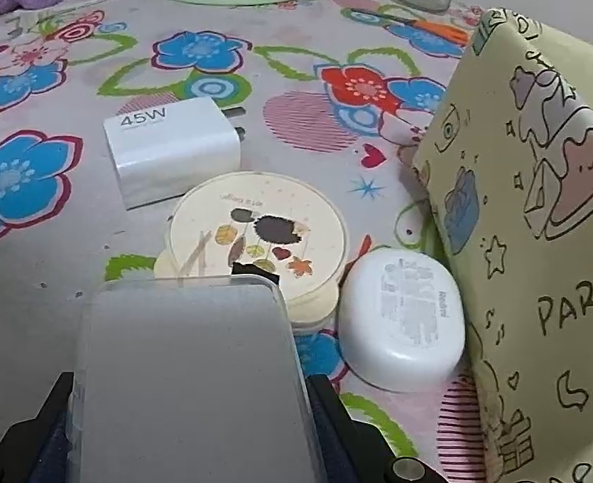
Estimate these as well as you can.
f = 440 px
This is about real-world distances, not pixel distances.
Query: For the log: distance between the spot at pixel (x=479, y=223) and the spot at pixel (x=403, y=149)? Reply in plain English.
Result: Roughly 10.3 centimetres in a straight line.
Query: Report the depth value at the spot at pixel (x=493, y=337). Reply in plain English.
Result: Its depth is about 13.3 centimetres.
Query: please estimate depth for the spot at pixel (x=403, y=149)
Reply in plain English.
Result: Close to 24.1 centimetres.
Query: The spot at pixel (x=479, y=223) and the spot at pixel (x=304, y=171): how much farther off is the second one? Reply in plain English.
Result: The spot at pixel (x=304, y=171) is 6.8 centimetres farther back.
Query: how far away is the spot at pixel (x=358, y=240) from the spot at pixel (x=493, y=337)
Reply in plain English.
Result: Close to 7.5 centimetres.
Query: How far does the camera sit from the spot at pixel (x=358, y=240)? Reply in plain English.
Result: I'd say 19.0 centimetres.
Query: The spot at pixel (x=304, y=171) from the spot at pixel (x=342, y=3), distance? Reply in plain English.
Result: approx 31.0 centimetres
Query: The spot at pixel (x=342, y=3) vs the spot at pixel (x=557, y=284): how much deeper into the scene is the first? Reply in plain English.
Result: About 32.5 centimetres.
